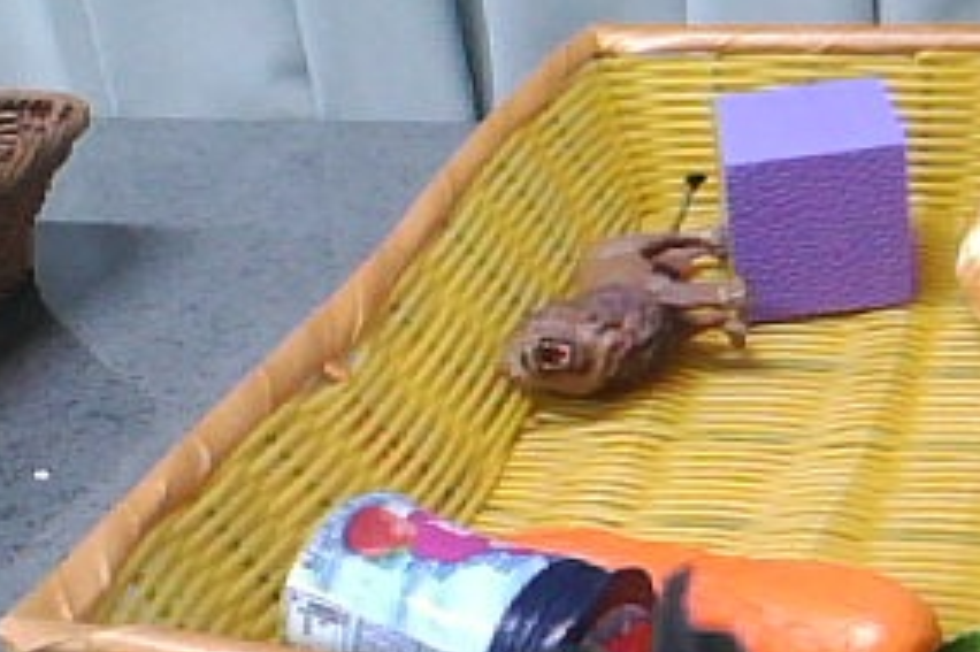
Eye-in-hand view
If we cropped this photo down to only its left half, would the purple block at (812, 156) still be in it? Answer in JSON.
Answer:
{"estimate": "no"}
Does a leftward nudge carry the purple block at (812, 156) away from the centre or toward the centre of the image? Answer in JSON.
Answer:
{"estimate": "toward the centre"}
